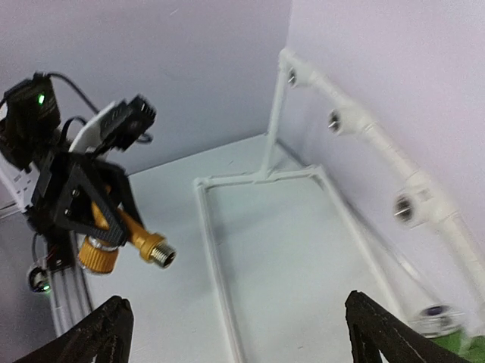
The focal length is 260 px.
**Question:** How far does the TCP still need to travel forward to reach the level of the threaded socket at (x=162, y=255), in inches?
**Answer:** Close to 3.6 inches.

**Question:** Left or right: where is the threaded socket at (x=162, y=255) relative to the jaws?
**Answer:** It's left for the threaded socket at (x=162, y=255).

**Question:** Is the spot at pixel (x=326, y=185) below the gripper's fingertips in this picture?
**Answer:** No.

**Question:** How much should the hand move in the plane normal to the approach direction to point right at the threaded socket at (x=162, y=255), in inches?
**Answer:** Go 2.5 inches left and 2.2 inches down.

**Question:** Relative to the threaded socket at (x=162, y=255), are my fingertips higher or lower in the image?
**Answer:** In the image, the fingertips appear lower than the threaded socket at (x=162, y=255).

